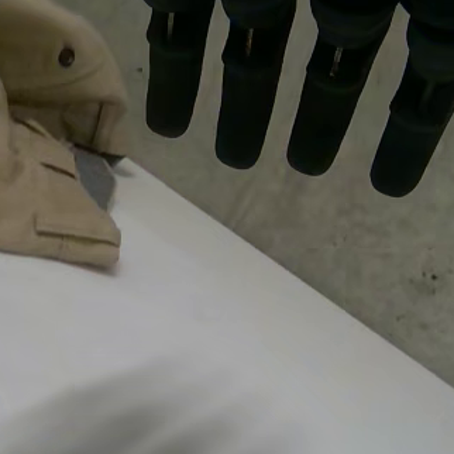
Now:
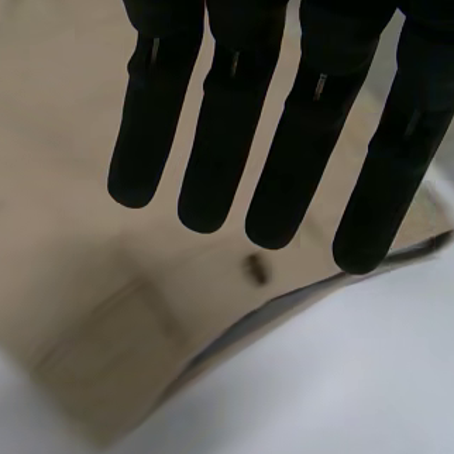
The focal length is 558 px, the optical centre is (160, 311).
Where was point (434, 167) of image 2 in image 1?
[395, 349]
